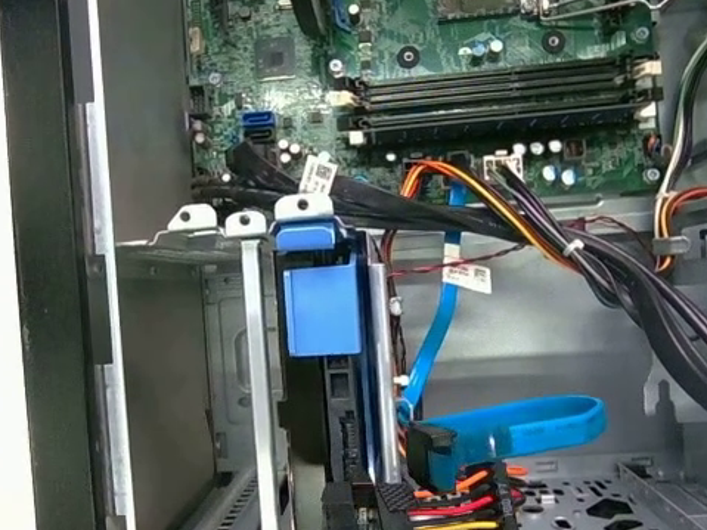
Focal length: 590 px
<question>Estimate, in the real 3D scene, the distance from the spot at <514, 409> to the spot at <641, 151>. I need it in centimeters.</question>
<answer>17.6</answer>
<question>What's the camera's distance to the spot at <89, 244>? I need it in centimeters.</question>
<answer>16.7</answer>
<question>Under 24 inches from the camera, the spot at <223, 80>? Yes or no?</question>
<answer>Yes.</answer>
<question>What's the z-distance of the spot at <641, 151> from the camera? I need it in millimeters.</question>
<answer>309</answer>
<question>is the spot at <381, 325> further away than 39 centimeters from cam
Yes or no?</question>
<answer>No.</answer>
